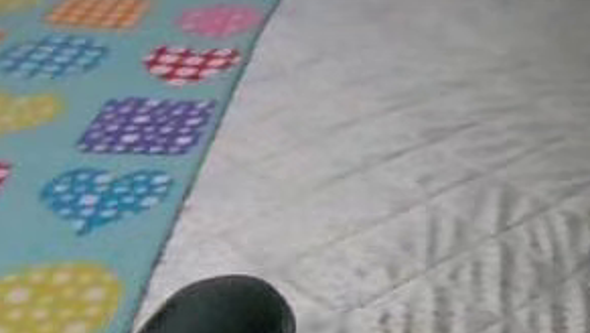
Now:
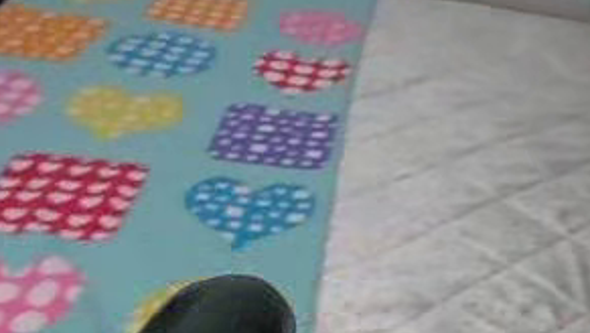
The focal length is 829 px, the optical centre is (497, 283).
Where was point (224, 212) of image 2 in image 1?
[78, 201]
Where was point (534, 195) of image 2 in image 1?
[400, 163]
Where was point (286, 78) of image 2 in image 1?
[174, 70]
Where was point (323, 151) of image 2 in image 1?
[193, 136]
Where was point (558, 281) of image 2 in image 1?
[403, 243]
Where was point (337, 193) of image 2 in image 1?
[198, 176]
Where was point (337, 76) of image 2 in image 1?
[226, 64]
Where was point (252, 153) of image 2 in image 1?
[121, 143]
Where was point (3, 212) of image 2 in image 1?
out of view
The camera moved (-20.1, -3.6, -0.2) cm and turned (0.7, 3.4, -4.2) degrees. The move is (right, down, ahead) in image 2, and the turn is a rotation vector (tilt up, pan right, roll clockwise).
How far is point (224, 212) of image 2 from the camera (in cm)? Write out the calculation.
Match in image 1: (78, 201)
Lens distortion: small
Without the rotation = (78, 201) rotated by (-0.7, -3.4, 4.2) degrees = (22, 175)
Parallax in x = 22 − 224 = -202 px
Pixels from centre = 22 − 497 = -475 px
Depth = (focal length × move right − pixels from centre × move ahead) ÷ parallax = (829 × (-20.1) − (-475) × (-0.2)) ÷ (-202) = (-16662.9 − 95) ÷ (-202) = -16757.9 ÷ (-202) = 83.0 cm
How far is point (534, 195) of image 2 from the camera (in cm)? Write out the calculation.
Match in image 1: (400, 163)
Lens distortion: small
Without the rotation = (400, 163) rotated by (-0.7, -3.4, 4.2) degrees = (359, 164)
Parallax in x = 359 − 534 = -175 px
Pixels from centre = 359 − 497 = -138 px
Depth = (focal length × move right − pixels from centre × move ahead) ÷ parallax = (829 × (-20.1) − (-138) × (-0.2)) ÷ (-175) = (-16662.9 − 27.6) ÷ (-175) = -16690.5 ÷ (-175) = 95.4 cm
